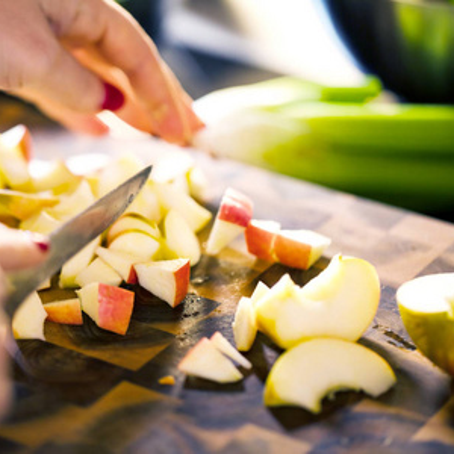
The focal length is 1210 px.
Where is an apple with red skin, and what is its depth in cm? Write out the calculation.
Position in the image: (108, 306)
Edges: (82, 288), (129, 321)
Size in pixels = sqrt((129 - 82)^2 + (321 - 288)^2) = 57 px
Real size: about 3.2 cm
Distance = focal length * real size / size in pixels = 1210 * 3.2 / 57 = 67.9 cm
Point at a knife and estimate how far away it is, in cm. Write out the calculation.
Position in the image: (70, 247)
Edges: (6, 347), (150, 165)
Size in pixels = sqrt((150 - 6)^2 + (347 - 165)^2) = 232 px
Real size: about 12.4 cm
Distance = focal length * real size / size in pixels = 1210 * 12.4 / 232 = 64.7 cm
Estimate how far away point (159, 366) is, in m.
0.640
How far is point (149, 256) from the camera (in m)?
0.725
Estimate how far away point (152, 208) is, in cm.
75.8
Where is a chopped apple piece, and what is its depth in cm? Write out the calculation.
Position in the image: (326, 373)
Edges: (267, 382), (388, 363)
Size in pixels = sqrt((388 - 267)^2 + (382 - 363)^2) = 122 px
Real size: about 6.2 cm
Distance = focal length * real size / size in pixels = 1210 * 6.2 / 122 = 61.5 cm
